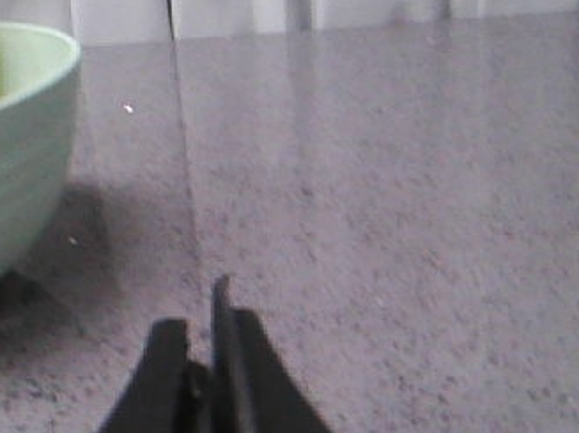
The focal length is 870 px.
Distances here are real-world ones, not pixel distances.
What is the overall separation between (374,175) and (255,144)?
3.28 inches

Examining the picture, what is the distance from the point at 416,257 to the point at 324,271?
39 mm

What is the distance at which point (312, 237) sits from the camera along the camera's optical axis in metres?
0.391

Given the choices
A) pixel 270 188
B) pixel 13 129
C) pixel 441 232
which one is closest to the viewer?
pixel 13 129

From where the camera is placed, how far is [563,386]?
0.290 metres

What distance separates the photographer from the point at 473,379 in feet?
0.970

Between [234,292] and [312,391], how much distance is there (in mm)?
71

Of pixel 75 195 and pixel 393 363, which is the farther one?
pixel 75 195

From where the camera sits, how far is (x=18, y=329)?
0.330 meters

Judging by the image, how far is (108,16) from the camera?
756 millimetres

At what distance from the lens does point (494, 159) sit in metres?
0.464

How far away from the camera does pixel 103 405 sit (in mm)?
287

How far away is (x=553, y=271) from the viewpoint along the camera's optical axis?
35.7 cm

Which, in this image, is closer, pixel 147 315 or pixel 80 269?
pixel 147 315

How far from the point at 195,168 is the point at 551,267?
19.7 cm

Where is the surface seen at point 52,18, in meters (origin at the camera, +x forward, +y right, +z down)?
(0.766, -0.215, -0.180)

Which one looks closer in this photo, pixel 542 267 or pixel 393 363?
pixel 393 363

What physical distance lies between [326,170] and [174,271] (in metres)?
0.125

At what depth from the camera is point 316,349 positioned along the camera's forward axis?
0.313m

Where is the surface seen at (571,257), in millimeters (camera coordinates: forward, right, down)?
(366, 111, 15)

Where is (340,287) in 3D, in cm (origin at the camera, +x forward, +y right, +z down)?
(35.2, 2.0, 2.8)

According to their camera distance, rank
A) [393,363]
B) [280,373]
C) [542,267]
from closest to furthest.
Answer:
[280,373], [393,363], [542,267]

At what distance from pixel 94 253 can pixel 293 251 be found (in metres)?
0.089
